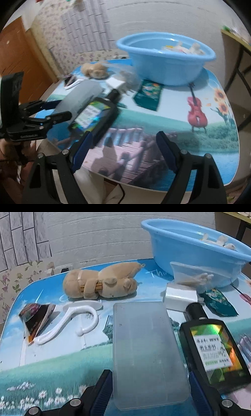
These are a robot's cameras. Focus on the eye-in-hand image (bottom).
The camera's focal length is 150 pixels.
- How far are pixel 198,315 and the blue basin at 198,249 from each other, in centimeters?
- 9.9 cm
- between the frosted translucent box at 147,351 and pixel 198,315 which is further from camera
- Pixel 198,315
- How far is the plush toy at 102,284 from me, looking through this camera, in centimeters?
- 20.3 cm
